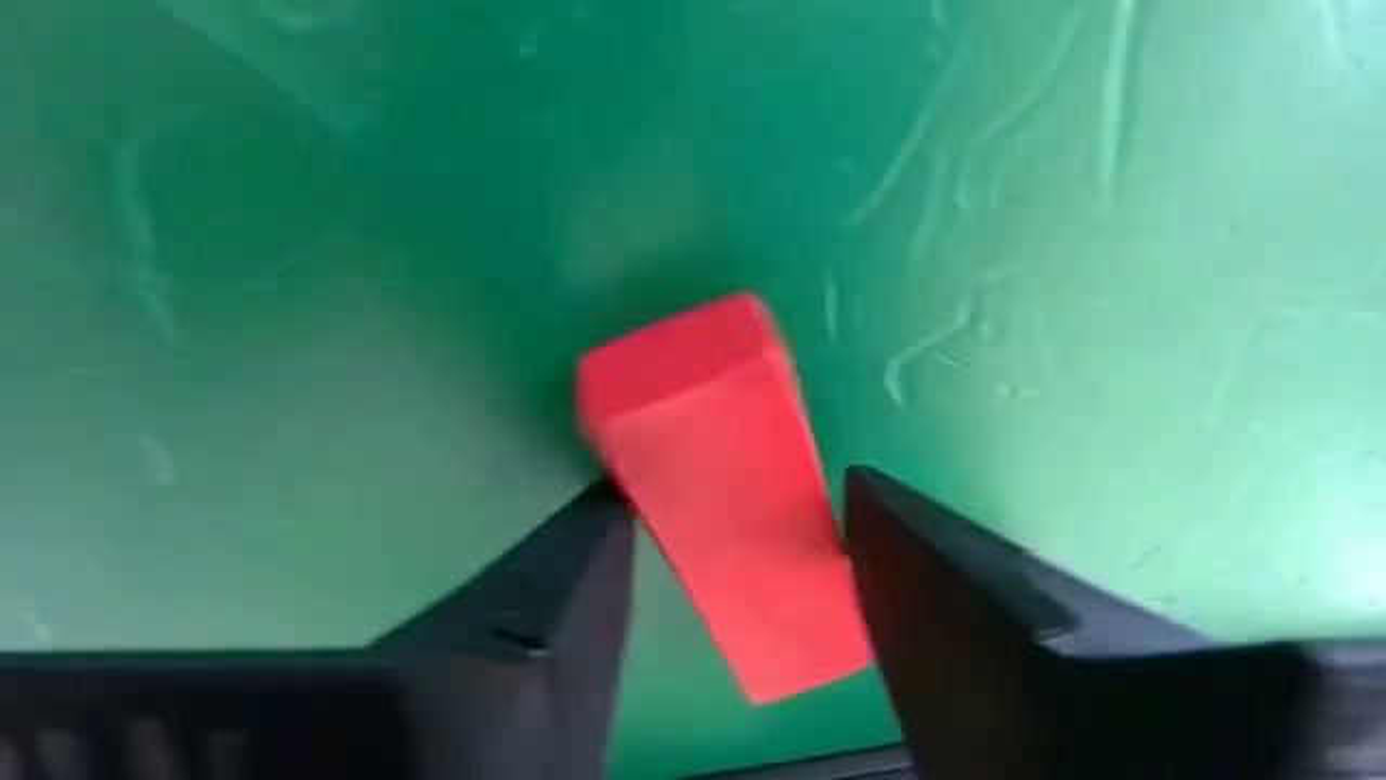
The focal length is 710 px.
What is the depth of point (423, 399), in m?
0.09
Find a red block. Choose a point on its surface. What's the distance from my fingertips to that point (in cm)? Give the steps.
Where the fingertips would meet: pixel (757, 504), depth ≈ 10.9 cm
Red block: pixel (689, 408), depth ≈ 8.2 cm
Forward = object depth − fingertip depth = 8.2 − 10.9 = -2.7 cm
Right of the fingertips ≈ -1.0 cm
Down from the fingertips ≈ -1.6 cm
Distance = √(forward² + right² + down²) = √((-2.7)² + (-1.0)² + (-1.6)²) = 3.3 cm
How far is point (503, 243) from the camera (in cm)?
8.2
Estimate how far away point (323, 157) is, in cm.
7.4
